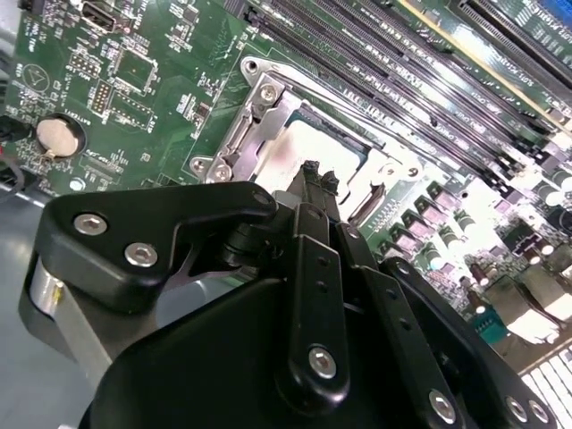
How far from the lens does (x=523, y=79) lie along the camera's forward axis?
0.154m

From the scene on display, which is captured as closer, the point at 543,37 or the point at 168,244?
the point at 168,244

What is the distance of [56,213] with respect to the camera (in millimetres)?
69

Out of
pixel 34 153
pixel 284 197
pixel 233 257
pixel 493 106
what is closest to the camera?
pixel 233 257

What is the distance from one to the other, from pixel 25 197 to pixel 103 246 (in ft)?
0.528

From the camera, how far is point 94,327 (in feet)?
0.213

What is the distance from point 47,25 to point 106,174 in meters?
0.072

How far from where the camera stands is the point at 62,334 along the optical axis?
0.076 m

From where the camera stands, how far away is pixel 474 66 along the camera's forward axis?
152mm

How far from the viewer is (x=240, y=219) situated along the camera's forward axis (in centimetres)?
10.3

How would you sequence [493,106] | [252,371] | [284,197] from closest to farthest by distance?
1. [252,371]
2. [284,197]
3. [493,106]

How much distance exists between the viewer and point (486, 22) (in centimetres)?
13.7

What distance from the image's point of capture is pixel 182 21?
0.151 meters

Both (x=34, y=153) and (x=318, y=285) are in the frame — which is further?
(x=34, y=153)

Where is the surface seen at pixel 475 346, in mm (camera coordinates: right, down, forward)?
(50, 35, 92)

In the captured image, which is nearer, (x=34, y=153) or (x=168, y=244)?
(x=168, y=244)

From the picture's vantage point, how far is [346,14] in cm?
14.4

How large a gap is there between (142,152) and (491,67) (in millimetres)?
168

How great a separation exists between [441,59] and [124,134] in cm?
15.3

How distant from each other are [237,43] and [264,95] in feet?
0.082

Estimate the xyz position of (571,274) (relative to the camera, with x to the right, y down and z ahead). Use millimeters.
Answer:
(154, 33, 188)

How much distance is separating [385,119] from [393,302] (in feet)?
0.338

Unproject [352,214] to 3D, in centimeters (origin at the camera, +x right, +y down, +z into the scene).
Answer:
(3.6, 0.1, 18.9)
